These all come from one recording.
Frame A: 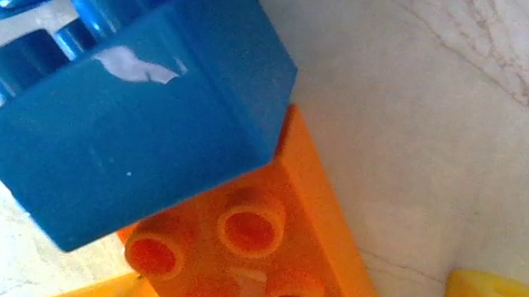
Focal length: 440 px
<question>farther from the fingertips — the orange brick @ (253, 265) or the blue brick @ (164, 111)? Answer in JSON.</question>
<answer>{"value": "blue brick"}</answer>
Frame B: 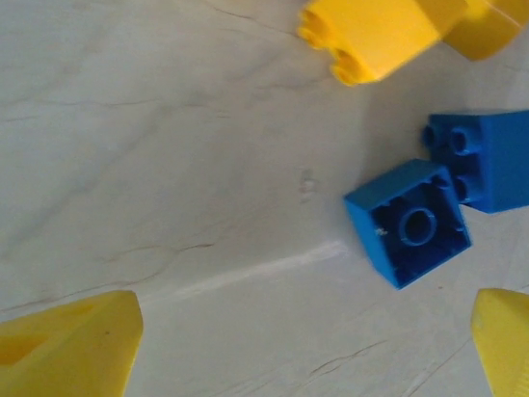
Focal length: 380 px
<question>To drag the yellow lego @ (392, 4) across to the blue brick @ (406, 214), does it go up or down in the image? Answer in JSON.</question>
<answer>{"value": "down"}</answer>
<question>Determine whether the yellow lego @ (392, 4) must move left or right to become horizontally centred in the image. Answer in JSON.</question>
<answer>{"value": "left"}</answer>
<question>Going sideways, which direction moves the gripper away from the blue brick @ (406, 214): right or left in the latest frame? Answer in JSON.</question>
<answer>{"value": "left"}</answer>
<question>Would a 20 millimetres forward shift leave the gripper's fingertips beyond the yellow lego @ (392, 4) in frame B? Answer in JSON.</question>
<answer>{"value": false}</answer>
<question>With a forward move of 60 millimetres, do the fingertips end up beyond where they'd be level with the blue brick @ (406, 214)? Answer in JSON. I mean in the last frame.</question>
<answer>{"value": true}</answer>
